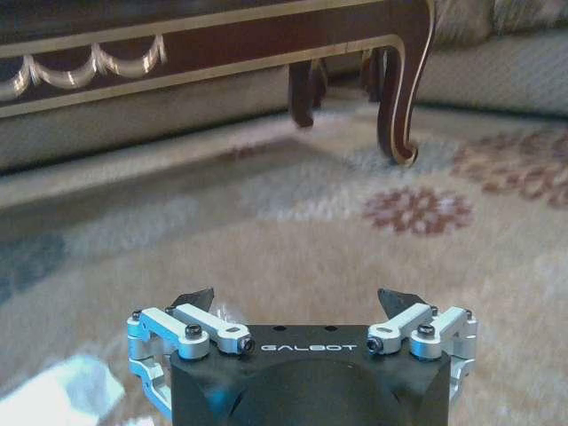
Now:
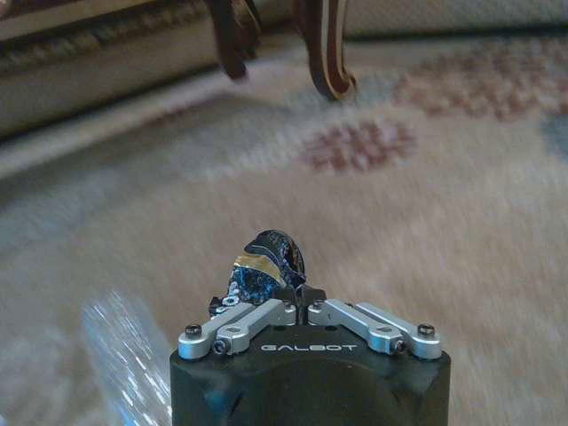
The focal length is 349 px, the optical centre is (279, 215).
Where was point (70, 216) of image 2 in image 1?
[156, 233]
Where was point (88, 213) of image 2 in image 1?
[172, 233]
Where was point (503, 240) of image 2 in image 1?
[547, 320]
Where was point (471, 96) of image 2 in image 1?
[528, 179]
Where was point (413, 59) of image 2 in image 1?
[473, 132]
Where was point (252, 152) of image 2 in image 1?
[318, 201]
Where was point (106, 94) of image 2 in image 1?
[184, 125]
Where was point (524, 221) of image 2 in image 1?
out of view
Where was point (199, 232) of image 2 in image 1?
[272, 267]
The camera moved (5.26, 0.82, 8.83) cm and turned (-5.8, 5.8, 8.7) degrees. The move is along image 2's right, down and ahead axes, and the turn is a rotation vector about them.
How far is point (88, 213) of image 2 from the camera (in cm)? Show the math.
Match in image 1: (172, 233)
Lens distortion: small
With the camera's turn undone = (172, 233) rotated by (5.8, -5.8, -8.7) degrees = (134, 217)
Parallax in x = 134 − 88 = 46 px
Pixels from centre = 134 − 279 = -145 px
Depth = (focal length × move right − pixels from centre × move ahead) / parallax = (349 × 5.26 − (-145) × 8.83) / 46 = (1835.74 − (-1280.35)) / 46 = 3116.09 / 46 = 67.7 cm
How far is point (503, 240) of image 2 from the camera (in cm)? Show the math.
Match in image 1: (547, 320)
Lens distortion: small
With the camera's turn undone = (547, 320) rotated by (5.8, -5.8, -8.7) degrees = (499, 242)
Parallax in x = 499 − 503 = -4 px, too small to triangulate
Depth ≈ 34.9 cm
